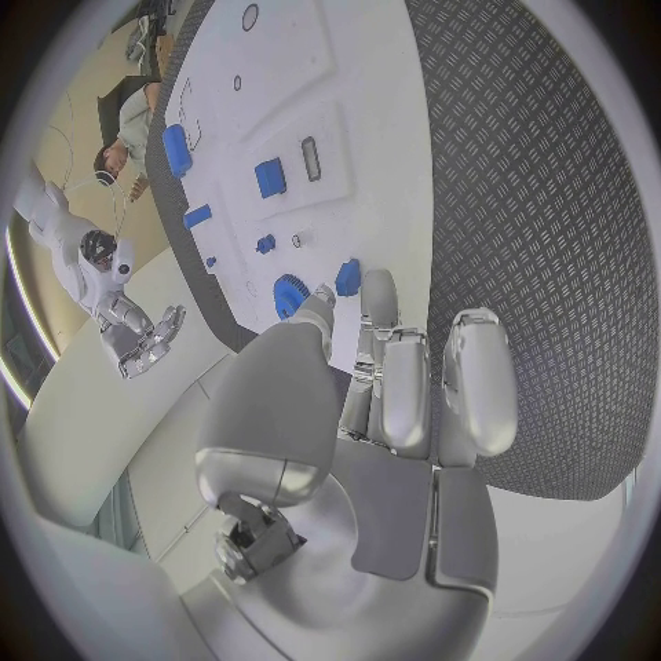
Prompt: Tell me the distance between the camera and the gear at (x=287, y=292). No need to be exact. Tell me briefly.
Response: 20 cm, roughly.

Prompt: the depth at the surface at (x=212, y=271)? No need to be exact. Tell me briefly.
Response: It's roughly 30 cm from the lens.

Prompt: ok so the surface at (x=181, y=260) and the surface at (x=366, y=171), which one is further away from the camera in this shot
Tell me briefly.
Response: The surface at (x=181, y=260) is the more distant one.

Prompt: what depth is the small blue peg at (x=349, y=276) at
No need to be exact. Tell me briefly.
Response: Maybe 13 cm.

